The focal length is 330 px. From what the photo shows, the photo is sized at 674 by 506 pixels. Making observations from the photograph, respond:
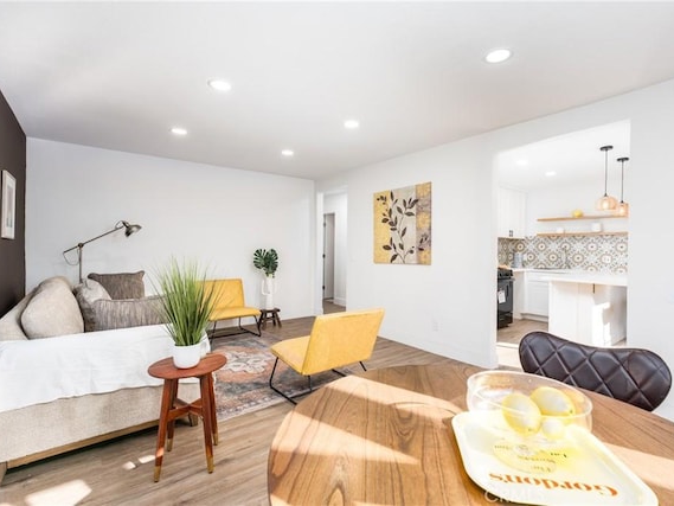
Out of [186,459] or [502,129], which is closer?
[186,459]

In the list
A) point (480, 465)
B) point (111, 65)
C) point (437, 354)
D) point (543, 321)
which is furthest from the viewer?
point (543, 321)

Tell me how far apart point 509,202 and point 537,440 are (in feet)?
19.9

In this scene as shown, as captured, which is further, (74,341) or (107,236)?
(107,236)

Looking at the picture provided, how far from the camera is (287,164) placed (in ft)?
16.1

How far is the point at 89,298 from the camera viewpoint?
2486 mm

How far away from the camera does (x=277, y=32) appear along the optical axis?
74.4 inches

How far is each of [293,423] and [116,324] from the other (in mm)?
1941

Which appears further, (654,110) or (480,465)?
(654,110)

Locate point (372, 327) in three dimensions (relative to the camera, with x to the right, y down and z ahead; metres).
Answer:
(0.31, 0.63, 2.81)

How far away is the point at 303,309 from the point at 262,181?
2.35m

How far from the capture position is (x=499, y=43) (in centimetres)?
192

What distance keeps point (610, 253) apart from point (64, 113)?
7.55m

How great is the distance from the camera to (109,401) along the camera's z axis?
6.88ft

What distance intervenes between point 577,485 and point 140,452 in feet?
7.81

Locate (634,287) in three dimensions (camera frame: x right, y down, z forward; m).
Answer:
(2.30, 0.27, 2.48)

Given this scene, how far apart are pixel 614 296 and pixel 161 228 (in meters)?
5.97

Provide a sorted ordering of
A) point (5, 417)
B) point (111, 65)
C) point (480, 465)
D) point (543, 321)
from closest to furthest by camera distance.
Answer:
point (480, 465)
point (5, 417)
point (111, 65)
point (543, 321)

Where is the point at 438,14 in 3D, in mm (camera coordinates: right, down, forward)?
(534, -1240, 1705)

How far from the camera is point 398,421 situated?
3.12ft

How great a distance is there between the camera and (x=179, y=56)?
2141mm

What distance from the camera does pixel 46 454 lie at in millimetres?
1972

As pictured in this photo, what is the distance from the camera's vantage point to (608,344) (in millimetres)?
3938
